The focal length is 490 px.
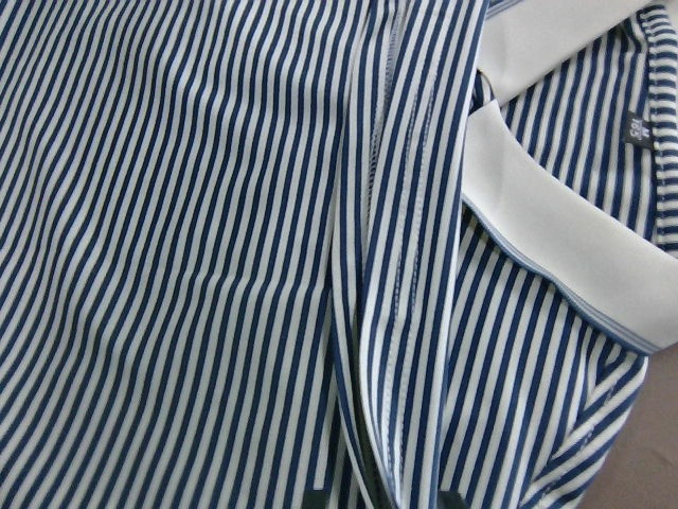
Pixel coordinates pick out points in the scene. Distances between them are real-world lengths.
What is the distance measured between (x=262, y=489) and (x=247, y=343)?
5.3 cm

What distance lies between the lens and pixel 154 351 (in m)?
0.20

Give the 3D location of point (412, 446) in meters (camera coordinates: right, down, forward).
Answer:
(0.026, 0.068, 0.173)

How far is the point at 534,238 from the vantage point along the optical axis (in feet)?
0.65

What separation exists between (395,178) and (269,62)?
0.292 feet

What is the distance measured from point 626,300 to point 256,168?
6.30 inches

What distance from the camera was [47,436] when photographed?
18.7 centimetres

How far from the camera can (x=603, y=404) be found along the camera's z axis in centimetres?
18.1

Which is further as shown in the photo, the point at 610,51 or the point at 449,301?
the point at 610,51

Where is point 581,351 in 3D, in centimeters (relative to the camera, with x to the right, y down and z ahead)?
(9.2, 3.8, 18.6)

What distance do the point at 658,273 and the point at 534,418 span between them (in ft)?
0.24

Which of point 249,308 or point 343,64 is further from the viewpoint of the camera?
point 343,64

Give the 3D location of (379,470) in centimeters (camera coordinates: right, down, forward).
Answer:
(1.4, 7.4, 16.8)

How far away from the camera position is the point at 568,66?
23.0 cm

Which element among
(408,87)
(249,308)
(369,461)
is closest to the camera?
(369,461)

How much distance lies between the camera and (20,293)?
0.21 m

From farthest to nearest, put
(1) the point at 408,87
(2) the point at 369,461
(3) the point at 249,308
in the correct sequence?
(1) the point at 408,87, (3) the point at 249,308, (2) the point at 369,461

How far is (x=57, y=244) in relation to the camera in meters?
0.21

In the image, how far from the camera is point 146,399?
18.9 centimetres

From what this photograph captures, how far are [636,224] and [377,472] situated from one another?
0.465 ft

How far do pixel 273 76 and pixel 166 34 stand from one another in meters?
0.06

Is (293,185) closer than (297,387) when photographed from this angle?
No

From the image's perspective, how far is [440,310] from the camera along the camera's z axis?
184mm
